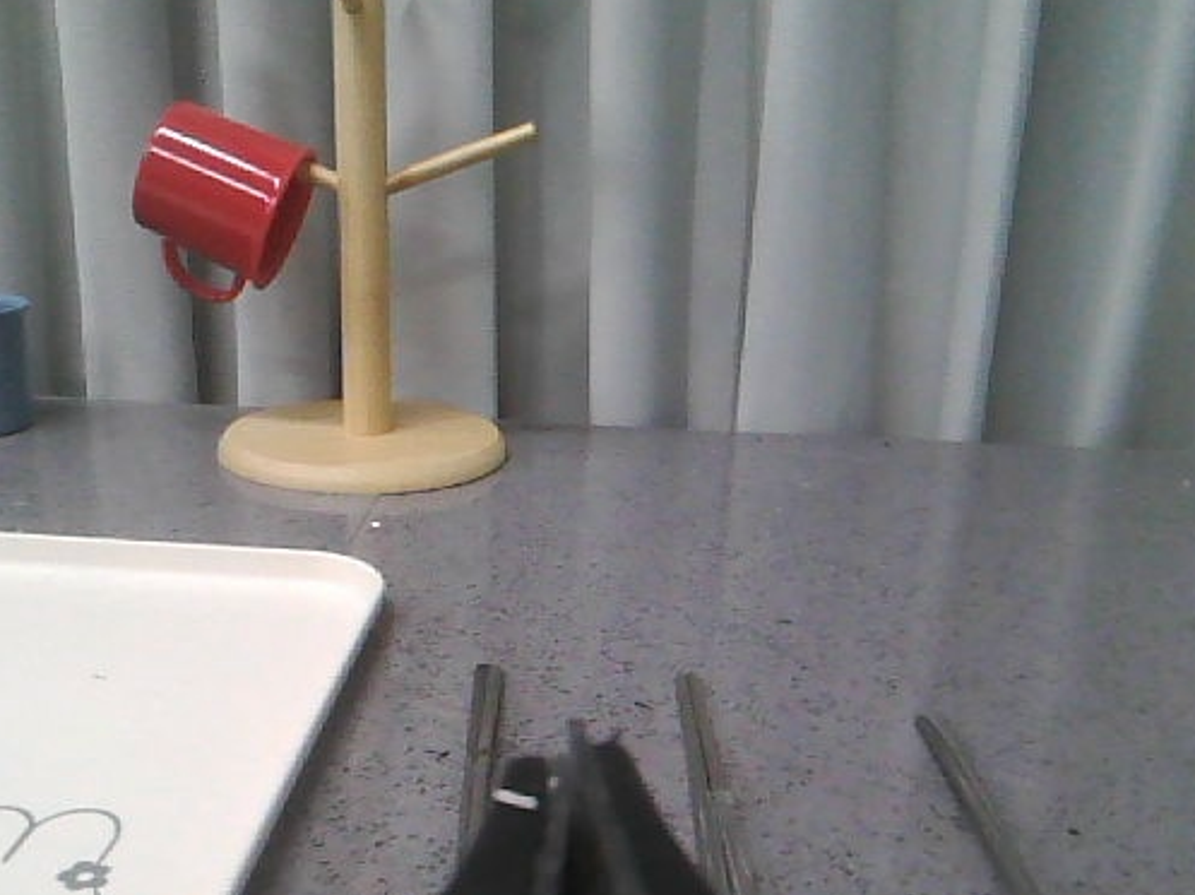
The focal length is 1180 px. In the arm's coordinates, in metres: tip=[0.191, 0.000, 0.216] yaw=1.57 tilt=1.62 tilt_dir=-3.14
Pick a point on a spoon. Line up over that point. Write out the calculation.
Spoon: at (1003, 857)
Spot straight below the gripper: below the image
Offset right in the image ~ 0.107 m
Offset up in the image ~ 0.161 m
Image right, in the arm's axes = (cos(yaw), sin(yaw)) = (cos(1.57), sin(1.57)) = (0.001, 1.000)
Image up, in the arm's axes = (-sin(yaw), cos(yaw)) = (-1.000, 0.001)
Move = offset right * image right + offset up * image up = 0.107 * (0.001, 1.000) + 0.161 * (-1.000, 0.001) = (-0.161, 0.107) m
New position = tip + move = (0.191, 0.000) + (-0.161, 0.107) = (0.030, 0.107) m
Length of the move = sqrt((-0.161)**2 + 0.107**2) = 0.193 m
Lined up before the move (within 0.02 m)? 0.193 >= 0.02, so no
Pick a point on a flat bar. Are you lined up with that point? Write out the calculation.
Flat bar: at (482, 720)
Spot straight below the gripper: below the image
Offset right in the image ~ -0.029 m
Offset up in the image ~ 0.222 m
Image right, in the arm's axes = (cos(yaw), sin(yaw)) = (cos(1.57), sin(1.57)) = (0.001, 1.000)
Image up, in the arm's axes = (-sin(yaw), cos(yaw)) = (-1.000, 0.001)
Move = offset right * image right + offset up * image up = -0.029 * (0.001, 1.000) + 0.222 * (-1.000, 0.001) = (-0.222, -0.029) m
New position = tip + move = (0.191, 0.000) + (-0.222, -0.029) = (-0.031, -0.029) m
Length of the move = sqrt((-0.222)**2 + (-0.029)**2) = 0.224 m
Lined up (within 0.02 m)? 0.224 >= 0.02, so no
